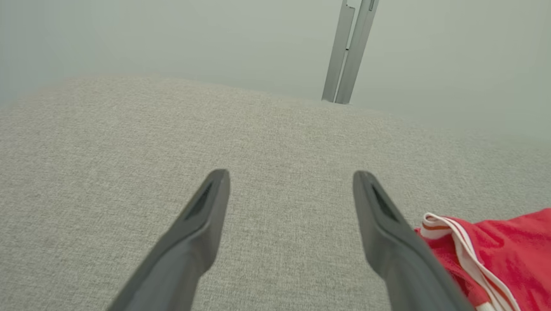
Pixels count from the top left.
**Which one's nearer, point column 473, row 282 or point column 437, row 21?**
point column 473, row 282

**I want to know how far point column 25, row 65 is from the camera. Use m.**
0.824

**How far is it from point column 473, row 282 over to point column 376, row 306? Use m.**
0.062

